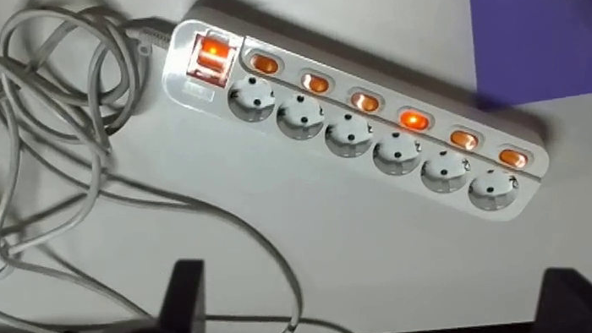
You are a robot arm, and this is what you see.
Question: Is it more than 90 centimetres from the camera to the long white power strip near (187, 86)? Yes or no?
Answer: no

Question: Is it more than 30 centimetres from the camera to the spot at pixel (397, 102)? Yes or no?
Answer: yes

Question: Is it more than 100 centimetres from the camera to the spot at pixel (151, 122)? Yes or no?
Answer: no

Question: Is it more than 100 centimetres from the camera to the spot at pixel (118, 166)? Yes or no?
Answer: no

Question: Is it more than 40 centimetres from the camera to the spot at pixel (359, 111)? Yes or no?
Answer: yes

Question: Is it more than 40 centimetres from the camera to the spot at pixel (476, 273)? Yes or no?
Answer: yes

